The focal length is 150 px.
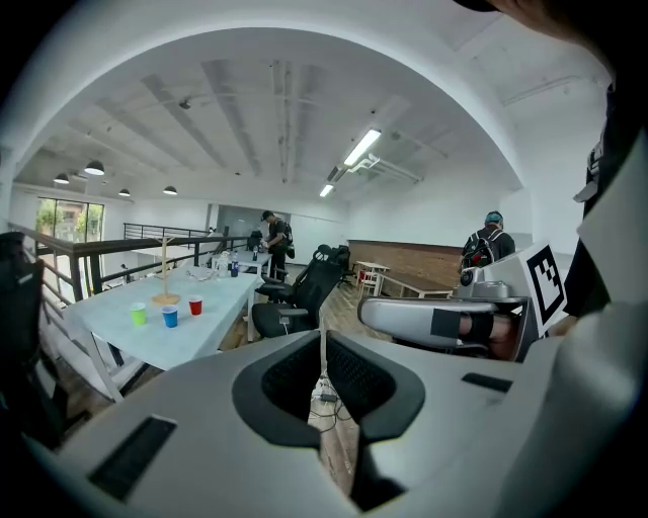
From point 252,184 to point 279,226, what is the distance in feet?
13.60

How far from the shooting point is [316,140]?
3.18m

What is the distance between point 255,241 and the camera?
380.0 centimetres

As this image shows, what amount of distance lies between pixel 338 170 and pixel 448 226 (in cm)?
253.2

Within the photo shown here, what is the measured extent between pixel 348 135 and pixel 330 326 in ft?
12.34

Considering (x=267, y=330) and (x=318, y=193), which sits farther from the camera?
(x=318, y=193)

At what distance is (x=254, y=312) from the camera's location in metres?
1.34

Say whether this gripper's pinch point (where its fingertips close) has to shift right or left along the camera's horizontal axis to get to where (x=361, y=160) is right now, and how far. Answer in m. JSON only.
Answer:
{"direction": "right", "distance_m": 0.817}

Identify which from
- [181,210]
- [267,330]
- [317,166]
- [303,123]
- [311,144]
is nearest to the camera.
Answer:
[267,330]

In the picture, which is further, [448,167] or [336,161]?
[336,161]

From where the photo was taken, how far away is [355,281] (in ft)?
15.38

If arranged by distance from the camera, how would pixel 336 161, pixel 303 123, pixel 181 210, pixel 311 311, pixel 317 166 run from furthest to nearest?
pixel 181 210 → pixel 317 166 → pixel 336 161 → pixel 303 123 → pixel 311 311

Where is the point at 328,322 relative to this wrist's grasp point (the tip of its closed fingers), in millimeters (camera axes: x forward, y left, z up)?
(2233, -99, -1021)

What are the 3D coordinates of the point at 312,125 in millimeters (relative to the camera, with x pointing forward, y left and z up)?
(2692, 201, 2755)

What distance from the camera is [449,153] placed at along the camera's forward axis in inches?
81.45

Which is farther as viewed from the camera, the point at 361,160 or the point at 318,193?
the point at 318,193

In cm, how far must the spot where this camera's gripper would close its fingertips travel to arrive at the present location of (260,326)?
127.2

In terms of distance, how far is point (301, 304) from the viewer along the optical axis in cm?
158.5

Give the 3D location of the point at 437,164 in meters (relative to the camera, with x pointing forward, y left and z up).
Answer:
(2.367, -2.312, 1.819)

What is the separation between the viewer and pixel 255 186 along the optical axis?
5.71 m

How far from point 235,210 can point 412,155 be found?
6.53 m

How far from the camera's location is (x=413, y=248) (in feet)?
10.15

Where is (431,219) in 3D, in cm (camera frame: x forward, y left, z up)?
(261.3, -216.5, 71.8)

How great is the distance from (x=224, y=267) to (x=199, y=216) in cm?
626.9

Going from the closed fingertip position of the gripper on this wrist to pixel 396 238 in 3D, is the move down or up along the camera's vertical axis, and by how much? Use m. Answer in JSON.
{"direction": "up", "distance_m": 0.484}

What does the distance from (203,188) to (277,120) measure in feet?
15.76

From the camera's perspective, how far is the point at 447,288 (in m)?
2.09
